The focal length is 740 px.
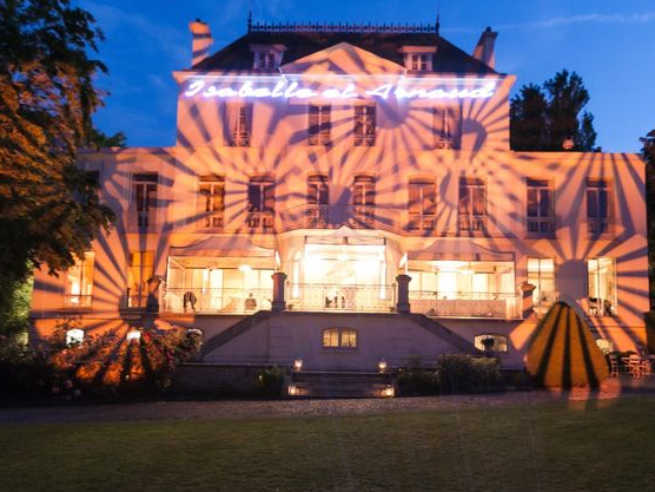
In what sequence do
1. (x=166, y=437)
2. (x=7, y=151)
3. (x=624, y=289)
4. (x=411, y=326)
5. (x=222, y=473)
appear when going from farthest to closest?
(x=624, y=289)
(x=411, y=326)
(x=7, y=151)
(x=166, y=437)
(x=222, y=473)

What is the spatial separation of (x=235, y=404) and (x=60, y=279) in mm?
15218

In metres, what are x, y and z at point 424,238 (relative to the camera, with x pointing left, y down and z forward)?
(-3.87, -0.28, 29.43)

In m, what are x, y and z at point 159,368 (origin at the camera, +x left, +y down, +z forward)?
(4.28, 3.13, 19.09)

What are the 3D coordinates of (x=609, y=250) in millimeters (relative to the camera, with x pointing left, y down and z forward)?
(-11402, 190, 29722)

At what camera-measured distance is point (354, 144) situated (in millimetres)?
30593

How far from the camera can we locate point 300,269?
2757 cm

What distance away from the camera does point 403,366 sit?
21258 millimetres

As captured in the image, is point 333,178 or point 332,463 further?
point 333,178

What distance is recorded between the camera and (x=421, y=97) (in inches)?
1222

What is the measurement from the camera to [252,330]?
75.1 ft

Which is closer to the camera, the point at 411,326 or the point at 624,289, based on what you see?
the point at 411,326

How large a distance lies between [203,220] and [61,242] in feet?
38.2

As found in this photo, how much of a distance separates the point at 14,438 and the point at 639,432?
9.99 meters

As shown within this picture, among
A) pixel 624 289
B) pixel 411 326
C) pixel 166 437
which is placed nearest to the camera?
pixel 166 437

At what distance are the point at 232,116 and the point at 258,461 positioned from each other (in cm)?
2289

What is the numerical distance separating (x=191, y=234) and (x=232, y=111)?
5.51 metres

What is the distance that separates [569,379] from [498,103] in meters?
15.5

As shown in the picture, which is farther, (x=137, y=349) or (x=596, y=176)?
(x=596, y=176)

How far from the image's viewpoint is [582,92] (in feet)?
156

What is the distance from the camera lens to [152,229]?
99.6ft

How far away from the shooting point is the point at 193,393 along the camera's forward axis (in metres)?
19.2

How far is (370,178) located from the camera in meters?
30.4
